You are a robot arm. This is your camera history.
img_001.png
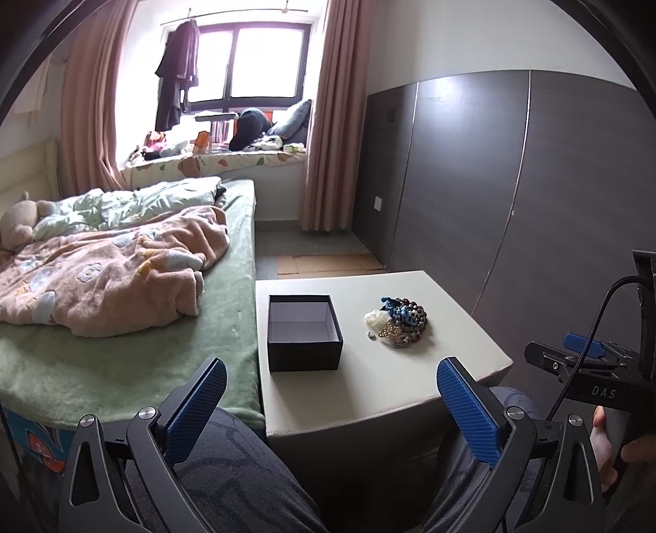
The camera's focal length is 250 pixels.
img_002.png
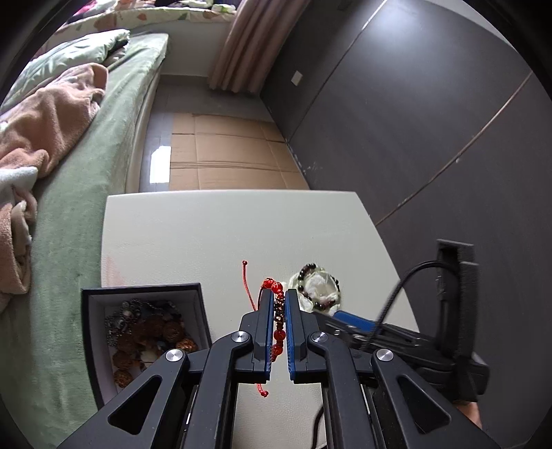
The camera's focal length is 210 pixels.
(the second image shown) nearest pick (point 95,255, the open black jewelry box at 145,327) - the open black jewelry box at 145,327
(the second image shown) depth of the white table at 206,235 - 0.240m
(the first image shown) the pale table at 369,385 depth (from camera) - 0.337m
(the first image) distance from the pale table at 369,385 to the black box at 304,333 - 0.142m
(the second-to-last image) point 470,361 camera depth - 0.378m
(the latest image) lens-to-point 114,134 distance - 0.257m
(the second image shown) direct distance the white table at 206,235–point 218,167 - 0.759m
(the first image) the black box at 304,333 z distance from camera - 0.418m
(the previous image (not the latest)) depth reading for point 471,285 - 0.887m
